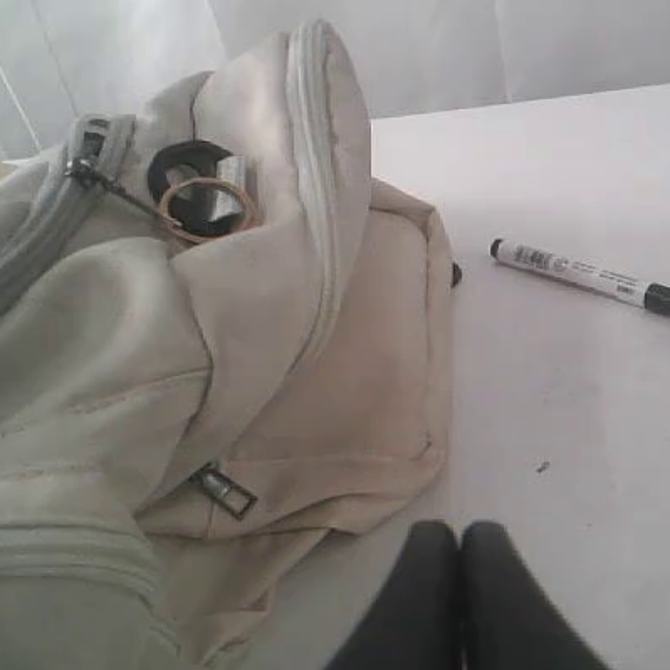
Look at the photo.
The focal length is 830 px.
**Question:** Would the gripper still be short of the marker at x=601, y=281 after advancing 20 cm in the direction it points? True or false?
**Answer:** true

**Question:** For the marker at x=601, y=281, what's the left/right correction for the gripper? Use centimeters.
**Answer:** For the marker at x=601, y=281: 8.8 cm right.

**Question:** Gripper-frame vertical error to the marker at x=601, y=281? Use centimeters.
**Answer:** The gripper should go 3.8 cm down.

